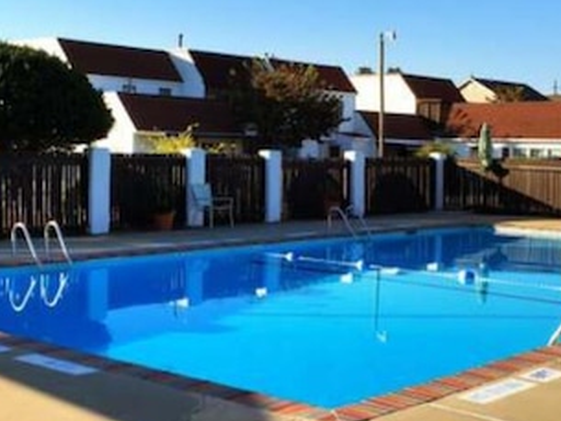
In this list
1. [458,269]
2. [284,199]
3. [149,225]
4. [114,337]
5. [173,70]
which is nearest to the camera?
[114,337]

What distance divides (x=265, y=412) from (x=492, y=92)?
64.8m

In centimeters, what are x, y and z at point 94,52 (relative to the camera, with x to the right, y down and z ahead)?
(-996, -848, 4741)

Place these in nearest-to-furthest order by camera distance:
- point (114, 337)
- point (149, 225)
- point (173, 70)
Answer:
1. point (114, 337)
2. point (149, 225)
3. point (173, 70)

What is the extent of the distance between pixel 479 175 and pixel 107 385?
69.9 ft

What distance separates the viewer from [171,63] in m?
51.9

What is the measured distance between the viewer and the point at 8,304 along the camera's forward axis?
10.8 m

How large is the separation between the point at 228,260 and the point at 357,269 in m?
2.27

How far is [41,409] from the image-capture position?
5.18 meters

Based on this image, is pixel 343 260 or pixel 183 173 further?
pixel 183 173

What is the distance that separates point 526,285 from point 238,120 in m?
29.0

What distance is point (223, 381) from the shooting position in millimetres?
7668

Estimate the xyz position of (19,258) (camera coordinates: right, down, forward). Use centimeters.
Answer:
(-386, 70, 1319)

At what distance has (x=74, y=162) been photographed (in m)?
16.7

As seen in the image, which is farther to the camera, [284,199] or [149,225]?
[284,199]

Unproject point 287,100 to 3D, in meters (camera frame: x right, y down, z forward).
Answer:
(0.32, -4.97, 40.18)

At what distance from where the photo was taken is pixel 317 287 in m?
12.9

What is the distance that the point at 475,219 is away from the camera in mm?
22877

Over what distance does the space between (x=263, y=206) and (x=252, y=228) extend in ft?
6.48

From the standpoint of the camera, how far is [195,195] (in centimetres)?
1877

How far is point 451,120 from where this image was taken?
52012 millimetres

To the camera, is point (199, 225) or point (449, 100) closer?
point (199, 225)

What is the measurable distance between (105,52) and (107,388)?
4441cm
